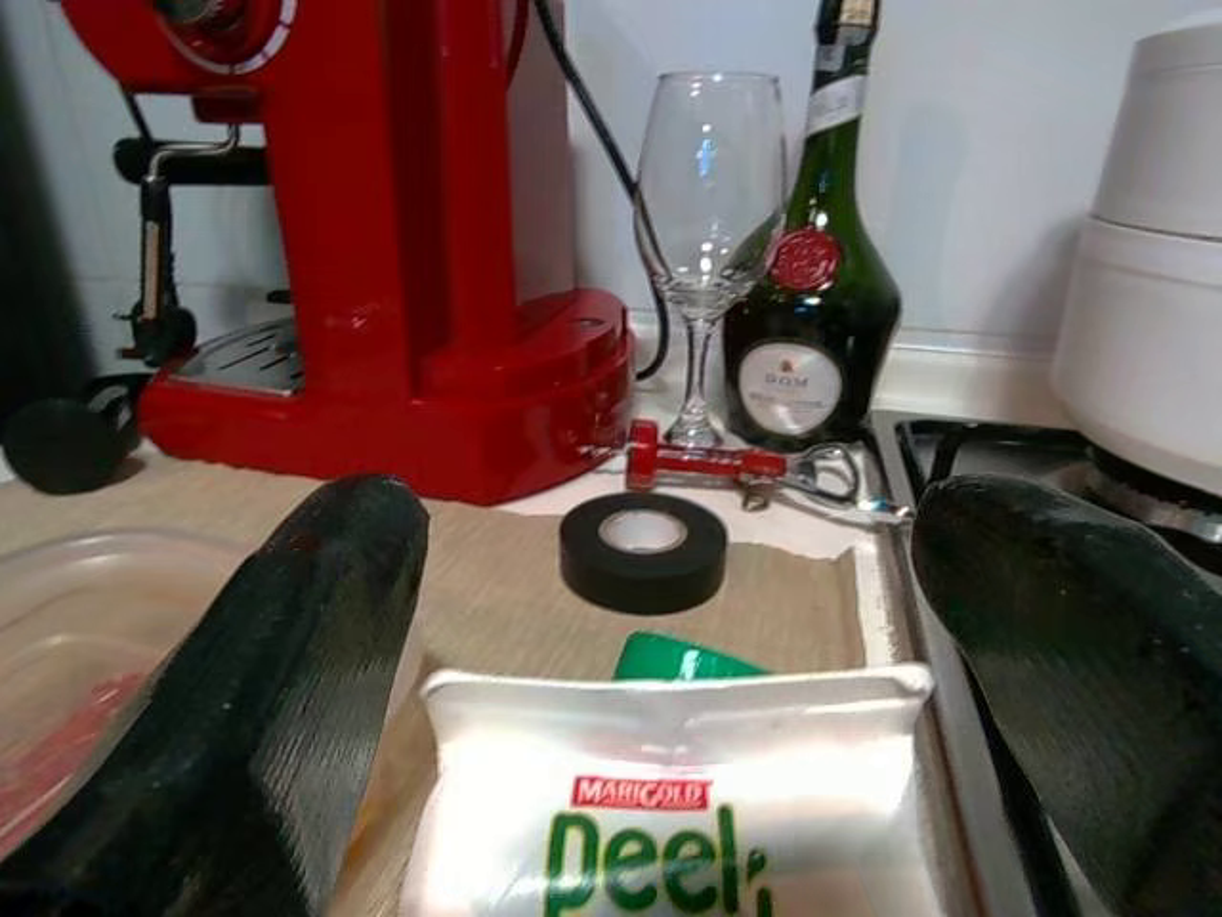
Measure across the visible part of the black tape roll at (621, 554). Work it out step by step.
True size ~ 6.7 cm
Opposite edges: (560, 554), (724, 554)
Size in pixels = 724 - 560 = 164 px
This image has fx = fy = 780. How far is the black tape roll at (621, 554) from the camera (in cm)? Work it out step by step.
Depth = focal length * true size / size in pixels = 780 * 6.7 / 164 = 31.9 cm
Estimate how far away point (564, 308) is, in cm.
46.8
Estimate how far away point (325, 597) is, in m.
0.069
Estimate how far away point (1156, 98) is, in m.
0.303
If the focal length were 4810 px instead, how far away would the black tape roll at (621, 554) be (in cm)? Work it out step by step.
Depth = focal length * true size / size in pixels = 4810 * 6.7 / 164 = 196.5 cm
